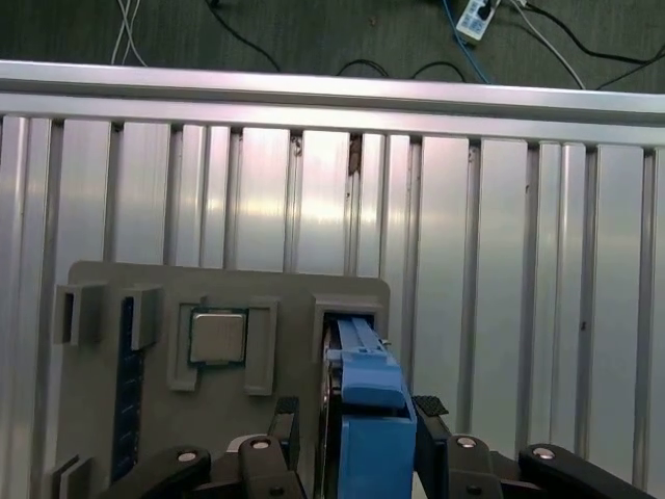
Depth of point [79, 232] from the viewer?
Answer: about 27.3 cm
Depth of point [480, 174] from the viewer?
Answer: about 27.7 cm
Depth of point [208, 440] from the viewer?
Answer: about 26.1 cm
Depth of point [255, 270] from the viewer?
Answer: about 27.3 cm
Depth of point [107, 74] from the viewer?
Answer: about 27.4 cm
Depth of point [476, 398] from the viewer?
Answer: about 27.2 cm
